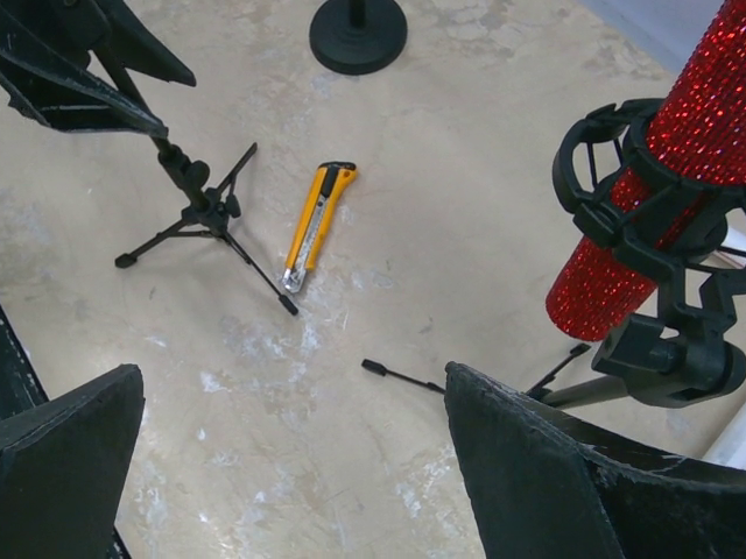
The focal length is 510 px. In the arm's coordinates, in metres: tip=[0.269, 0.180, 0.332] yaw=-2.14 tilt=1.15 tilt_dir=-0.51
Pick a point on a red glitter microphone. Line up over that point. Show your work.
Red glitter microphone: pixel (717, 125)
Where the gripper would land: (340, 433)
Offset right in the image ~ 0.138 m
Offset up in the image ~ 0.078 m
Image right, in the arm's axes = (cos(yaw), sin(yaw)) = (cos(-2.14), sin(-2.14)) = (-0.539, -0.842)
Image up, in the arm's axes = (-sin(yaw), cos(yaw)) = (0.842, -0.539)
Move = offset right * image right + offset up * image up = 0.138 * (-0.539, -0.842) + 0.078 * (0.842, -0.539) = (-0.009, -0.158) m
Goal = tip + move = (0.269, 0.180) + (-0.009, -0.158) = (0.260, 0.022) m
Distance to move = sqrt((-0.009)**2 + (-0.158)**2) = 0.158 m
Lined up before the move (within 0.02 m)? 0.158 >= 0.02, so no
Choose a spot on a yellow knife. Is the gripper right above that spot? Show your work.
Yellow knife: pixel (336, 174)
Where the gripper would land: (340, 433)
Offset right in the image ~ 0.004 m
Offset up in the image ~ 0.247 m
Image right, in the arm's axes = (cos(yaw), sin(yaw)) = (cos(-2.14), sin(-2.14)) = (-0.539, -0.842)
Image up, in the arm's axes = (-sin(yaw), cos(yaw)) = (0.842, -0.539)
Move = offset right * image right + offset up * image up = 0.004 * (-0.539, -0.842) + 0.247 * (0.842, -0.539) = (0.206, -0.137) m
Goal = tip + move = (0.269, 0.180) + (0.206, -0.137) = (0.475, 0.043) m
Distance to move = sqrt(0.206**2 + (-0.137)**2) = 0.247 m
Lined up (within 0.02 m)? 0.247 >= 0.02, so no
